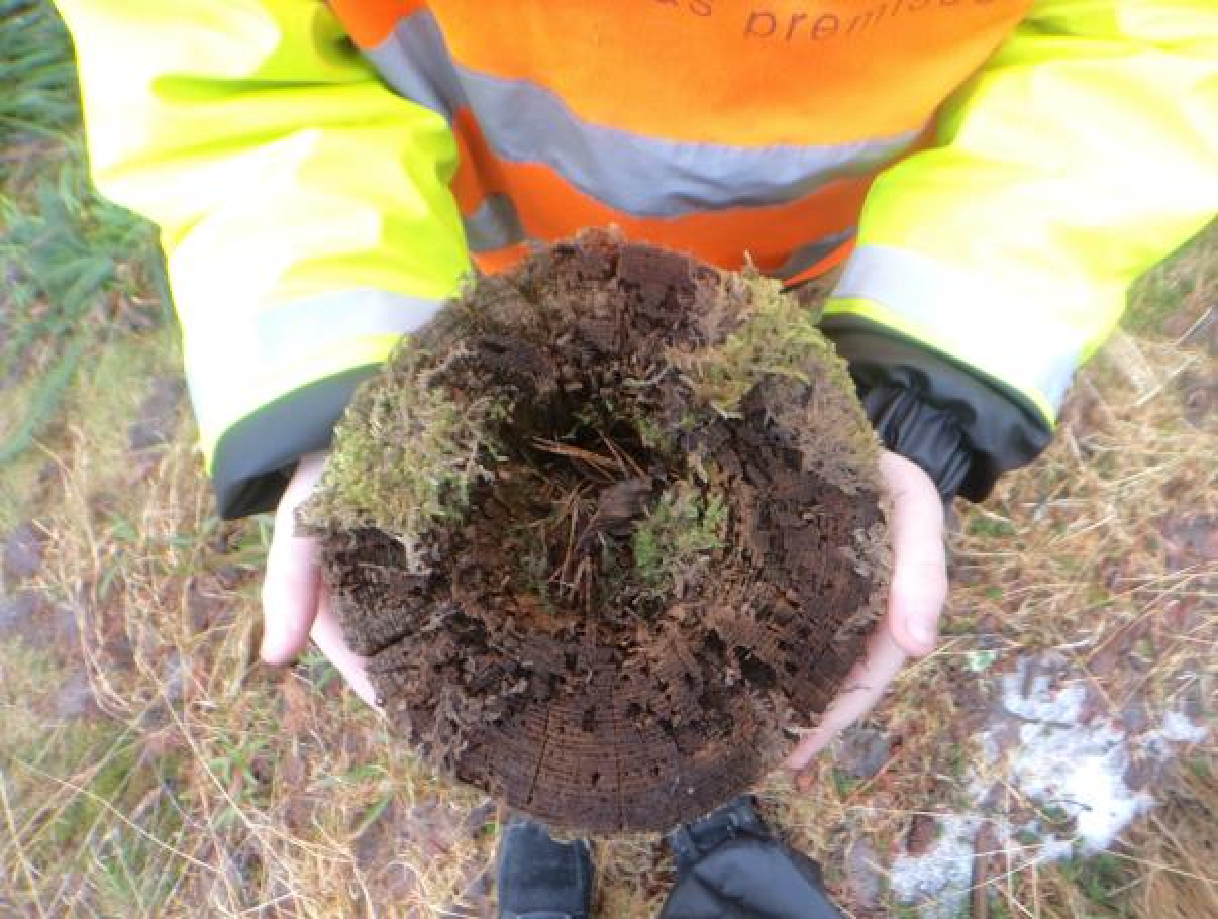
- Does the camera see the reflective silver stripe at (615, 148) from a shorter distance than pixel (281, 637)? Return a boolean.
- false
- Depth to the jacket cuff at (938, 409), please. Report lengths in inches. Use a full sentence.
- Along the camera's viewing axis, the jacket cuff at (938, 409) is 26.7 inches out.
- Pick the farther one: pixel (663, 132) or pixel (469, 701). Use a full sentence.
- Of pixel (663, 132) and pixel (469, 701), the one with the larger depth is pixel (663, 132).
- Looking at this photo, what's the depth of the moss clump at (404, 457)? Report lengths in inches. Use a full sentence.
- The moss clump at (404, 457) sits 23.2 inches from the camera.
